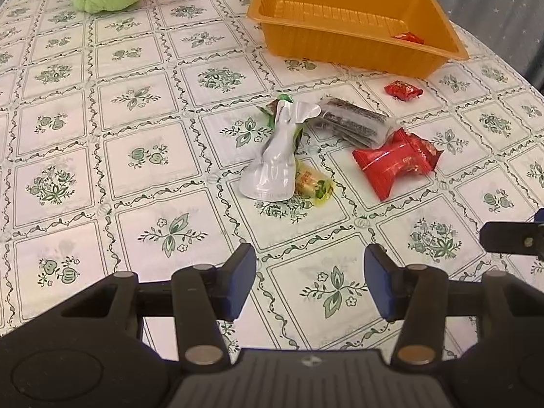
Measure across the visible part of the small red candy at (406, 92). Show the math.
Physical size ≈ 3.8 cm
Edge pixels: (388, 85), (417, 97)
Size in the image = √((417 − 388)² + (97 − 85)²) = 31 px
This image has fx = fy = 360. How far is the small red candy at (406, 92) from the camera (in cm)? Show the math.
Distance from the camera = focal length × physical size / size in the image = 360 × 3.8 / 31 = 44.1 cm
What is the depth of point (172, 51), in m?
0.417
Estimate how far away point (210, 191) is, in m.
0.304
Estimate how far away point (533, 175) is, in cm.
38.3
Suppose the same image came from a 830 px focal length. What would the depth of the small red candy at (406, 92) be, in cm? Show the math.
Distance from the camera = focal length × physical size / size in the image = 830 × 3.8 / 31 = 101.7 cm
